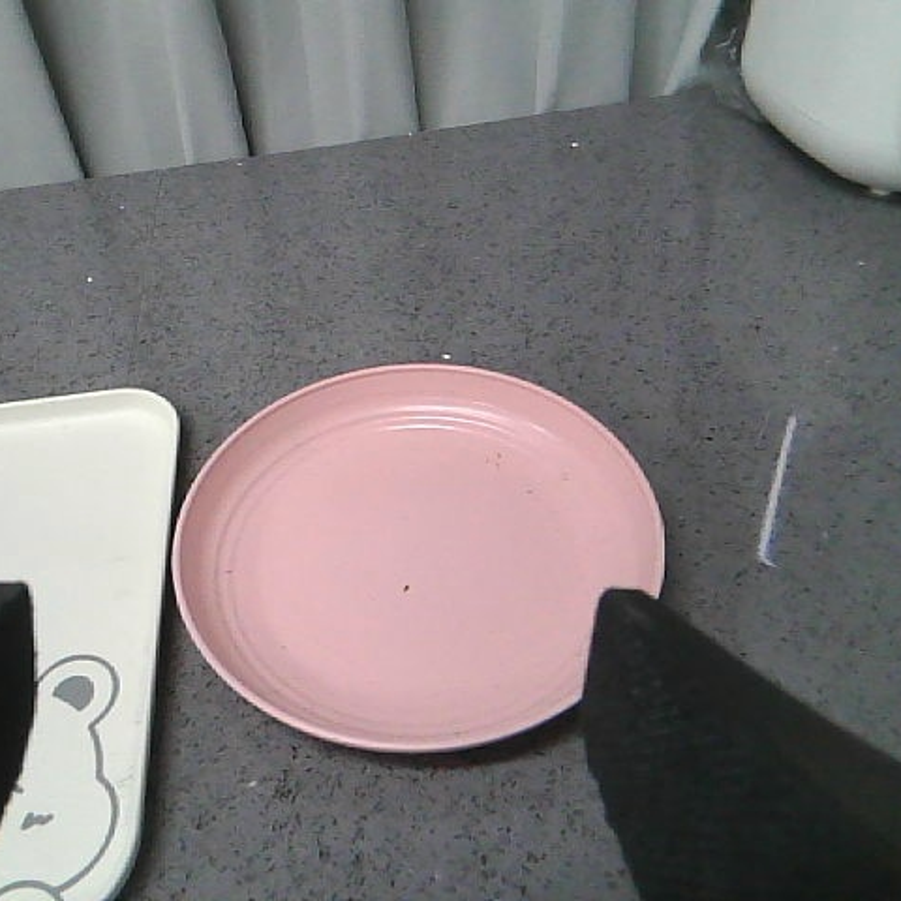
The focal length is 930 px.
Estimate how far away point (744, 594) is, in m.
0.377
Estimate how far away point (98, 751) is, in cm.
35.3
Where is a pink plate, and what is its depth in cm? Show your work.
Pixel: (400, 545)
Edge pixels: (173, 557), (663, 557)
Size in the image = 663 - 173 = 490 px
Actual size ≈ 19.6 cm
Distance = focal length × actual size / size in the image = 930 × 19.6 / 490 = 37.2 cm
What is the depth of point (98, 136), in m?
0.708
